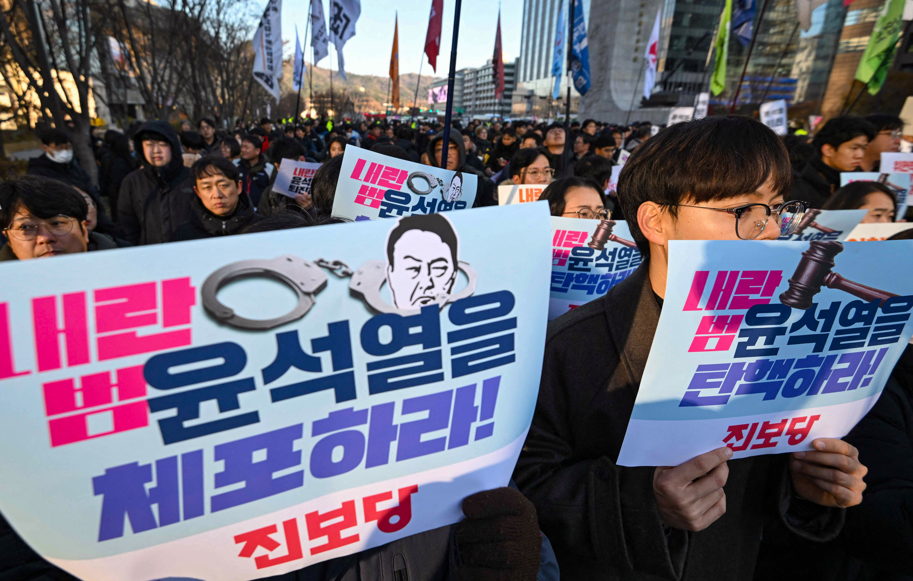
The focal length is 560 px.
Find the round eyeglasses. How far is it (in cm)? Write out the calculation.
Position in the image: (761, 216)
Edges: (676, 204), (804, 213)
Apparent size = √((804 − 676)² + (213 − 204)²) = 128 px
Physical size ≈ 14.0 cm
Distance = focal length × physical size / apparent size = 560 × 14.0 / 128 = 61.2 cm
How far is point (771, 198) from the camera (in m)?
0.605
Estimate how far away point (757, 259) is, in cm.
52.5
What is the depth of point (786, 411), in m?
0.575
